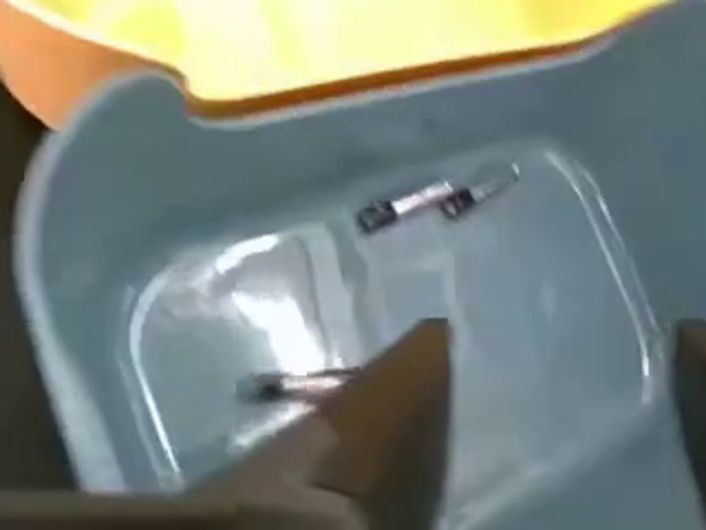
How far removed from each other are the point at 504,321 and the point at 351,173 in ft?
0.337

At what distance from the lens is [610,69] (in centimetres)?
29.0

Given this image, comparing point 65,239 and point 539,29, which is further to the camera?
point 539,29

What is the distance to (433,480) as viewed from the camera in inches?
3.58

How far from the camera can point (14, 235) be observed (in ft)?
0.888

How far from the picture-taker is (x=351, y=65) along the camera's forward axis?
326mm

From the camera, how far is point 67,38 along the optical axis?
18.5cm

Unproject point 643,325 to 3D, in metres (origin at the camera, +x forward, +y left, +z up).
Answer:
(0.354, -0.151, -0.032)

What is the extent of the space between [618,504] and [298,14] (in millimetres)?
269

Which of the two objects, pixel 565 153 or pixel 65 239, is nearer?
pixel 65 239

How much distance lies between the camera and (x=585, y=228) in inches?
13.94

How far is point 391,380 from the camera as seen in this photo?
0.082 m

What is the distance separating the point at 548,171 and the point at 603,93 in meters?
0.055

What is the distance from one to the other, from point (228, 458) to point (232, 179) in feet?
0.335

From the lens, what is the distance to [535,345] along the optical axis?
336 mm

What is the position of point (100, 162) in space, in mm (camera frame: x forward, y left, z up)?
(197, 63, 27)

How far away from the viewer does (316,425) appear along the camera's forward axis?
0.241 ft

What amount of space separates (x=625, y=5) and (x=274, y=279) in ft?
0.647

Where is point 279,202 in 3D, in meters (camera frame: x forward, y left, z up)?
(0.288, 0.027, 0.025)

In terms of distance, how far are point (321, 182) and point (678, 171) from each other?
0.532ft

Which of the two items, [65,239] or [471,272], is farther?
[471,272]
